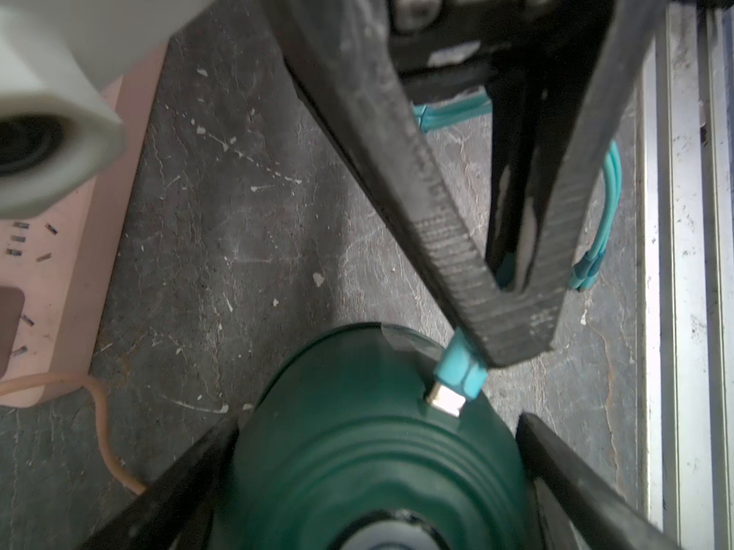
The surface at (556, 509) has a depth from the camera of 3in.
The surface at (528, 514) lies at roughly 3in from the camera.
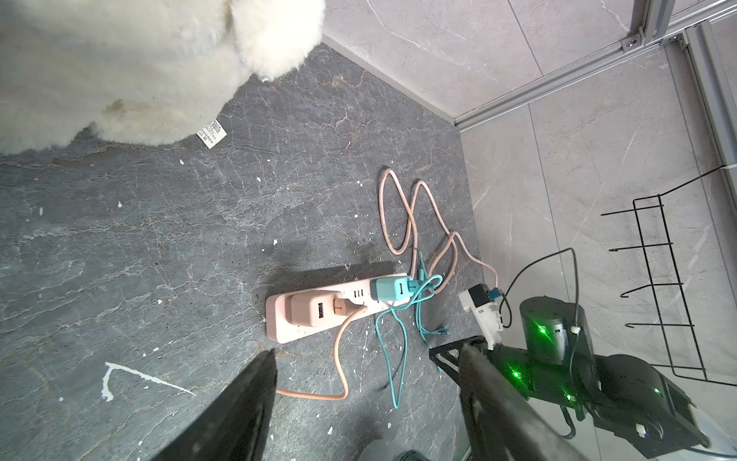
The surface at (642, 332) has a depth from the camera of 22in.
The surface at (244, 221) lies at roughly 11in from the camera.
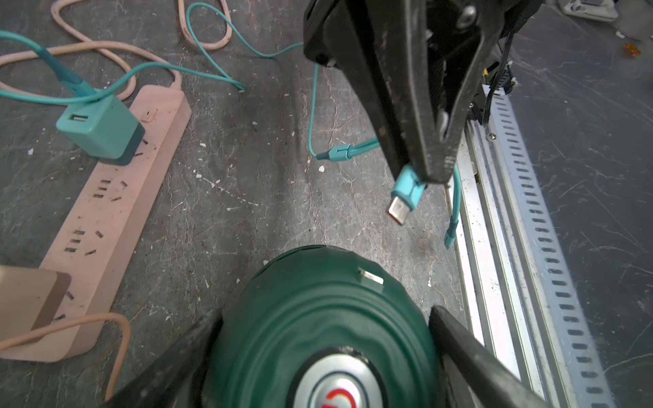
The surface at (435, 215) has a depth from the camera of 10in.
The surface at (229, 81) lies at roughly 11in from the camera.
